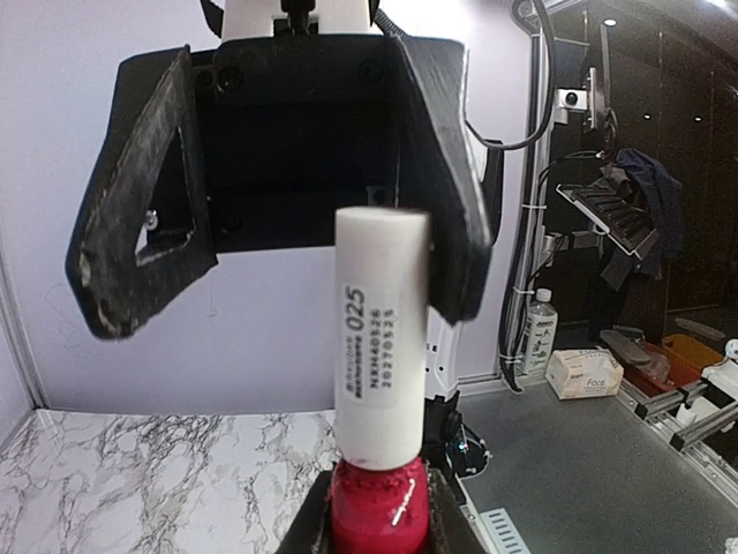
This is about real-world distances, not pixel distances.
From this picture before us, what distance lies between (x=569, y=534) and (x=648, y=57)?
3665 millimetres

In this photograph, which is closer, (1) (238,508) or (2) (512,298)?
(1) (238,508)

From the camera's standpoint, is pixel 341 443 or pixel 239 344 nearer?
pixel 341 443

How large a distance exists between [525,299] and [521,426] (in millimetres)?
245

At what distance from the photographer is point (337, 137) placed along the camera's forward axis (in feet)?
0.382

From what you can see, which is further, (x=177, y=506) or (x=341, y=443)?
(x=177, y=506)

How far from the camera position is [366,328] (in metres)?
0.060

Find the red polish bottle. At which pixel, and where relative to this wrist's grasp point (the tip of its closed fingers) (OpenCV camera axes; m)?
(375,508), offset (-0.001, -0.012, -0.030)

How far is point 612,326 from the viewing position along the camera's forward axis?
1291 millimetres

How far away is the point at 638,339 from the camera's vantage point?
130.3 cm

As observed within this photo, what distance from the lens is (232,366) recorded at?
26.37 inches

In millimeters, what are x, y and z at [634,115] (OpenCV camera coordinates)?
(2154, -1402, 2550)

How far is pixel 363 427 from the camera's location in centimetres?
6.4

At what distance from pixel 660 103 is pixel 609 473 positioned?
11.407ft

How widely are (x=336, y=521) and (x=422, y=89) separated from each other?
8.7 cm

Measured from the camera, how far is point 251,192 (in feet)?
0.393

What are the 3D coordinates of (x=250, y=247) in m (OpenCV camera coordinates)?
(-0.042, -0.012, 0.127)

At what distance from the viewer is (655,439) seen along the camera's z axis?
1.813ft
